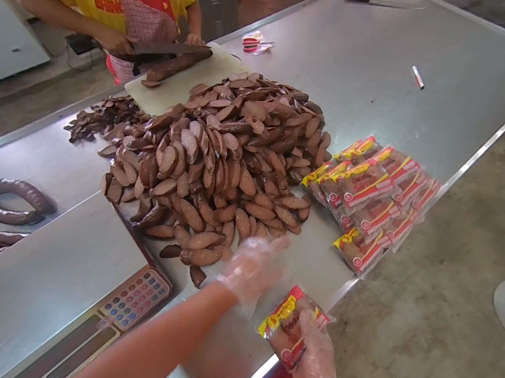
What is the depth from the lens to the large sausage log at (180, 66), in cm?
90.5
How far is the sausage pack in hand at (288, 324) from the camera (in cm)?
48.1
